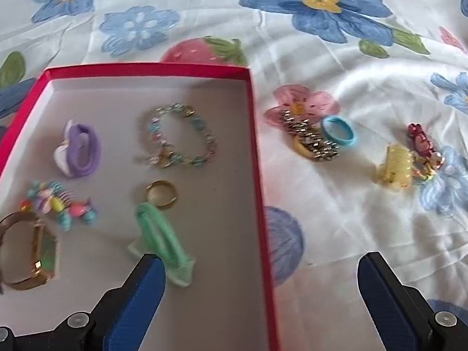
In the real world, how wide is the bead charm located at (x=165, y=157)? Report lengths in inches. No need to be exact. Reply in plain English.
The real-world width of the bead charm located at (x=165, y=157) is close to 2 in.
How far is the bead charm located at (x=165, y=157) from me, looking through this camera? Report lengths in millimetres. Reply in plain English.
The distance from the camera to the bead charm located at (x=165, y=157) is 236 mm.
